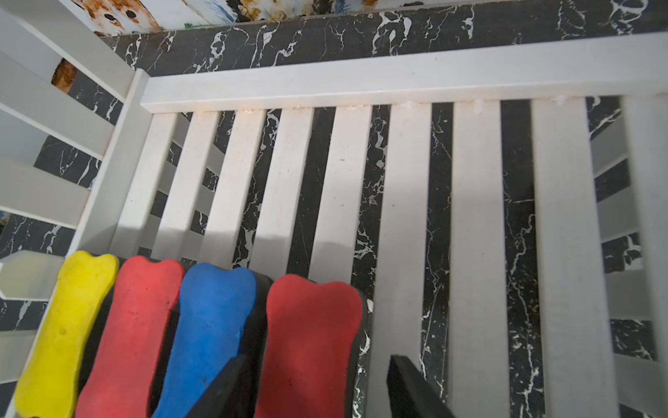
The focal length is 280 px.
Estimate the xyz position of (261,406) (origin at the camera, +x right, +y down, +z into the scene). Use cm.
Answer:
(-2.4, 6.1, 9.1)

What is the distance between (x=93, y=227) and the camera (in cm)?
15.1

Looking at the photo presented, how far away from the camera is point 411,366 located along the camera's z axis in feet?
0.293

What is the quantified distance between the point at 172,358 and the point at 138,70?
0.561 feet

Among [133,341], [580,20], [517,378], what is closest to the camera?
[133,341]

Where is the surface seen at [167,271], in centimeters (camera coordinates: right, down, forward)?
(-7.6, 2.6, 12.2)

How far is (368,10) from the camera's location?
38.0 cm

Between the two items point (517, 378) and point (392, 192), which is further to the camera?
point (517, 378)

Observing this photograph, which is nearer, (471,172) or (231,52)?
(471,172)

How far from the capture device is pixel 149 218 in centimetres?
16.2

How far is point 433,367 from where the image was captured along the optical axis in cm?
22.2

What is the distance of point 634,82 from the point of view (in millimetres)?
119

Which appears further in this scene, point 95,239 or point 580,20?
point 580,20

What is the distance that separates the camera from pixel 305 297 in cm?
10.1

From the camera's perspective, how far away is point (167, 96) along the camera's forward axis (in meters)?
0.174

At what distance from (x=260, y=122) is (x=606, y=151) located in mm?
166

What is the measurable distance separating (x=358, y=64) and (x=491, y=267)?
4.44 inches

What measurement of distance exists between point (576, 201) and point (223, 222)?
16.0 centimetres

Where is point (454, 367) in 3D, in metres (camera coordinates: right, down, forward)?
(0.045, 0.056, 0.107)

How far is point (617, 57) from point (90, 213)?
0.264m

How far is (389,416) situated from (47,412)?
14.7 centimetres

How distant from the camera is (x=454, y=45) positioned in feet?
1.016

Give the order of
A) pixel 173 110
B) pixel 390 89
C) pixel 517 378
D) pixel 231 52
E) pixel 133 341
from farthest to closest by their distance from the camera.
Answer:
pixel 231 52 → pixel 517 378 → pixel 173 110 → pixel 390 89 → pixel 133 341
